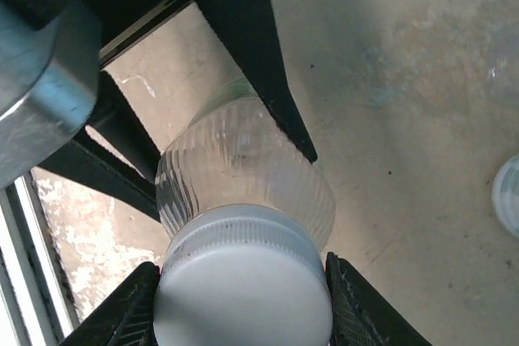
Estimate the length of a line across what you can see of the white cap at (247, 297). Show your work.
Actual size ≈ 3.7 cm
Edges: (156, 297), (329, 297)
Size in the image = 329 - 156 = 173 px
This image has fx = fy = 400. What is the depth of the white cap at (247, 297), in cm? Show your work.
Depth = focal length × actual size / size in the image = 400 × 3.7 / 173 = 8.6 cm
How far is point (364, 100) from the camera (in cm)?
28.6
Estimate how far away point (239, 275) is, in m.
0.08
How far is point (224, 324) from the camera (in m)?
0.08
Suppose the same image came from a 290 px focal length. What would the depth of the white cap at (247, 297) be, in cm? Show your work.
Depth = focal length × actual size / size in the image = 290 × 3.7 / 173 = 6.2 cm
